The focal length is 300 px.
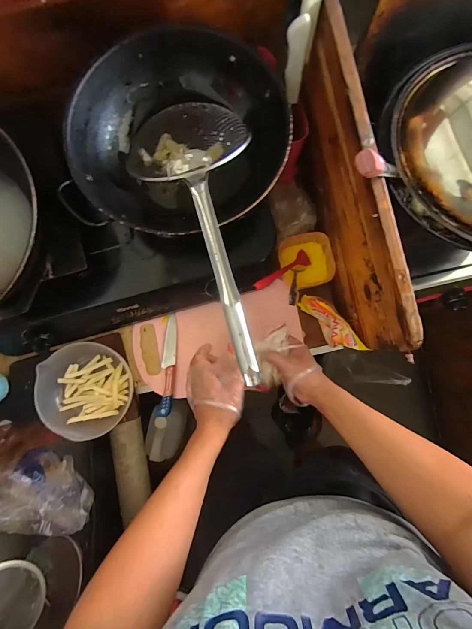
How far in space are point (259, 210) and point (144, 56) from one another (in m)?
0.285

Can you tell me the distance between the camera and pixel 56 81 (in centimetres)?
50.8

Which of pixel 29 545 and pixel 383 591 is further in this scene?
pixel 29 545

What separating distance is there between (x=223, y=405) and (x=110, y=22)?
23.45 inches

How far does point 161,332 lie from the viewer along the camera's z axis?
2.047ft

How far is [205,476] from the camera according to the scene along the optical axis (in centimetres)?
42.2

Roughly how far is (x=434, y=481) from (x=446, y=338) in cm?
89.8

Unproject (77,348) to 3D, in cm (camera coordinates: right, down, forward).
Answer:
(-31.0, 6.7, 59.2)

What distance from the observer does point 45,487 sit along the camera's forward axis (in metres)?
0.701

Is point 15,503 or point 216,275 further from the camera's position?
point 15,503

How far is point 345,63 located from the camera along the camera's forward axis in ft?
1.278

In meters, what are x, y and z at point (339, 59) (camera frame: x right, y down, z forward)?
(0.133, -0.329, 0.391)

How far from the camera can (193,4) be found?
442 millimetres

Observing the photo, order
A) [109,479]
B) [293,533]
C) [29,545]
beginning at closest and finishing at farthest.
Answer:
[293,533] → [29,545] → [109,479]

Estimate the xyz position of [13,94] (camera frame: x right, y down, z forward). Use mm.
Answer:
(-368, -363, 500)

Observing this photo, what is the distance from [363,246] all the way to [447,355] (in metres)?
0.898

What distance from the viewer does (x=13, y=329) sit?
0.592 metres

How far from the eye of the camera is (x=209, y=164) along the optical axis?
39.5cm

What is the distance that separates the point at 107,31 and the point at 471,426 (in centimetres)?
138.9

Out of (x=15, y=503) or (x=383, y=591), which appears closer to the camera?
(x=383, y=591)

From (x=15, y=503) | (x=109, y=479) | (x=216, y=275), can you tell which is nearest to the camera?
(x=216, y=275)

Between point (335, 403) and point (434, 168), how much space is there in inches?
14.41

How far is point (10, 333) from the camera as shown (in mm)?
592
